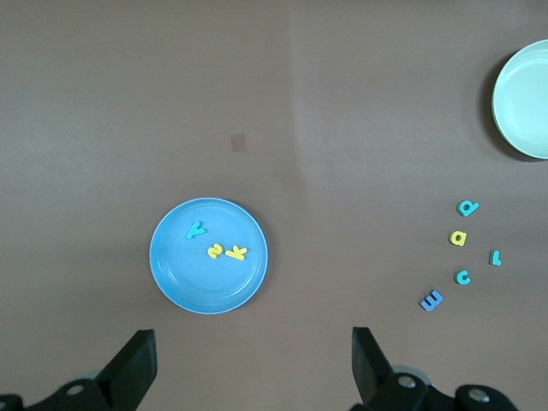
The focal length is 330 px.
Q: What's the camera's distance to the surface at (357, 257)?
A) 14.8 inches
B) 9.5 inches
C) 6.1 inches
D) 23.1 inches
A: D) 23.1 inches
Q: Give me the depth of the surface at (132, 154).
A) 12.8 inches
B) 38.6 inches
C) 7.4 inches
D) 22.2 inches
A: D) 22.2 inches
Q: Tell me the distance between the camera and the surface at (282, 27).
A) 12.2 inches
B) 39.1 inches
C) 21.8 inches
A: C) 21.8 inches
Q: Find the depth of the surface at (264, 101).
A) 15.3 inches
B) 22.2 inches
C) 10.5 inches
A: B) 22.2 inches
Q: What's the z-distance of the surface at (37, 36) from the camera?
A) 43.4 inches
B) 21.5 inches
A: B) 21.5 inches
Q: From the camera's point of view, is the surface at (2, 250) more than 10 inches away?
A) Yes
B) No
A: A) Yes
Q: distance from the surface at (264, 101) to the surface at (2, 250)?
A) 8.2 inches
B) 20.6 inches
C) 13.0 inches
D) 5.2 inches
A: B) 20.6 inches
Q: Camera distance of the surface at (313, 56)?
A) 47.4 inches
B) 22.0 inches
C) 102.0 inches
A: B) 22.0 inches
